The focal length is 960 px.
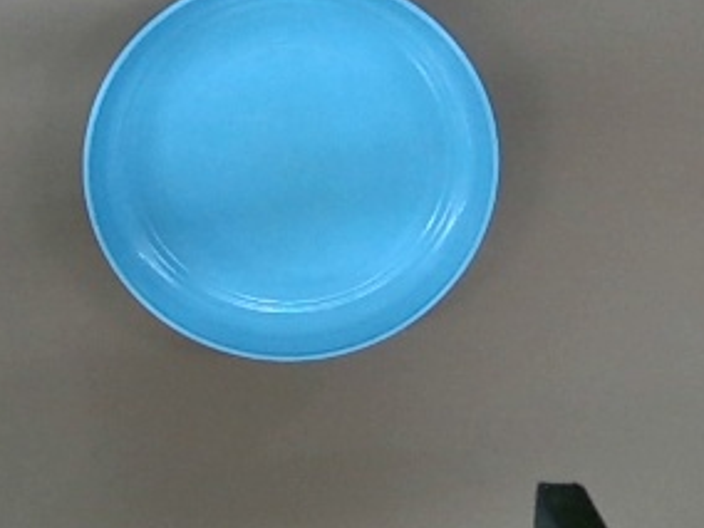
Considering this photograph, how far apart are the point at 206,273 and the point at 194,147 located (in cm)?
6.6

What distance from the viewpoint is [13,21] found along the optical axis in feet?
1.423

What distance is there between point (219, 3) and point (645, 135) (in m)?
0.229

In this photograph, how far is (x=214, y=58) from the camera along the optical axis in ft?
1.468

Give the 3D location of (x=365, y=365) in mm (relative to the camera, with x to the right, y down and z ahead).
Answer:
(7, 53, 531)

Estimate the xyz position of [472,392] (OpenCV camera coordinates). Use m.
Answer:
(0.066, 0.069, 0.546)

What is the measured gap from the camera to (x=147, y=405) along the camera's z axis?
52.4cm

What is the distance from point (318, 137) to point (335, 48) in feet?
0.148

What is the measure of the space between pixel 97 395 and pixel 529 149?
0.855ft

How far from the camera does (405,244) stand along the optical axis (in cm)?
49.2

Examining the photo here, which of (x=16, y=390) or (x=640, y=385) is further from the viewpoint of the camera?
(x=640, y=385)

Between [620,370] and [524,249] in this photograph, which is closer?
[524,249]

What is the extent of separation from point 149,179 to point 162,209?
0.055ft

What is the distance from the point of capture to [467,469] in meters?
0.565

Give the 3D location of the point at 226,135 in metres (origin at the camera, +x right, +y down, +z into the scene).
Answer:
(-0.061, -0.063, 0.464)

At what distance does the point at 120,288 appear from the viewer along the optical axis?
19.49 inches

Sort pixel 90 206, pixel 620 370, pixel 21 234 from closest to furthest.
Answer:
pixel 90 206 → pixel 21 234 → pixel 620 370

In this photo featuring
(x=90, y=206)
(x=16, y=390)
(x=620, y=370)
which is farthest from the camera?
(x=620, y=370)

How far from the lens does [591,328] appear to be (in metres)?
0.538

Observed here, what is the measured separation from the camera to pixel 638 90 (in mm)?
486

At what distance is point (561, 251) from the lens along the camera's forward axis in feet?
1.697

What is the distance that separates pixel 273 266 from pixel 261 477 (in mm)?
131

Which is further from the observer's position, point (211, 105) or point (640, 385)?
point (640, 385)
